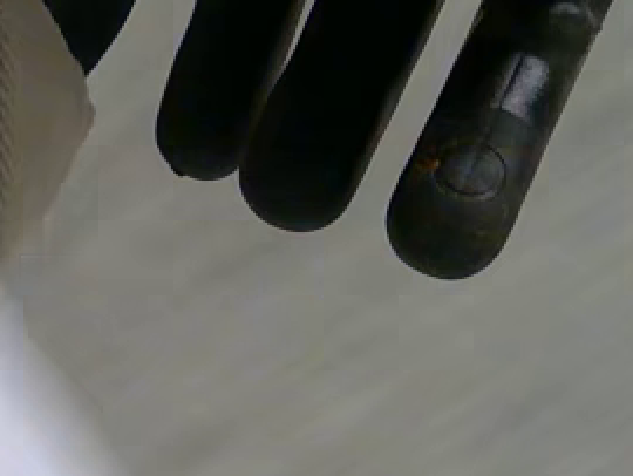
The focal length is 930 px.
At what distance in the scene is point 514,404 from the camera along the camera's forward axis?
0.55 m

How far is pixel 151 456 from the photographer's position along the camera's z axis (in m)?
0.59

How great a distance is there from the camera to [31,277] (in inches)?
24.25

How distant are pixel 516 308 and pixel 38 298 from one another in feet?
1.01

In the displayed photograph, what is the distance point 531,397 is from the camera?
0.55 meters

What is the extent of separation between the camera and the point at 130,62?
1.995 feet

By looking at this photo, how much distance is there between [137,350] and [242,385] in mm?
75

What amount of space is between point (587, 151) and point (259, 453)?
0.865ft

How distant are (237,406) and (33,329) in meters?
0.15

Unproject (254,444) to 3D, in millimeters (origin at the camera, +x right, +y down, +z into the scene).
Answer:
(-40, 130, 581)

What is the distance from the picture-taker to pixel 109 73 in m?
0.61

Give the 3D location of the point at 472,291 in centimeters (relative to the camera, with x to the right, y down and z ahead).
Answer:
(8.9, 3.2, 56.0)

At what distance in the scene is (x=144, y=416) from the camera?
23.46 inches

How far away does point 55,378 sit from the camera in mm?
610

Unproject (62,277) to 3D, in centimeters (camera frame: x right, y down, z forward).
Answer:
(-17.3, 2.7, 61.1)

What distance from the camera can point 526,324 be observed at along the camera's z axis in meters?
0.55

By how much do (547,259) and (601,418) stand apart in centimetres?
9.3

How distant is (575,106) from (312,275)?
0.18 m
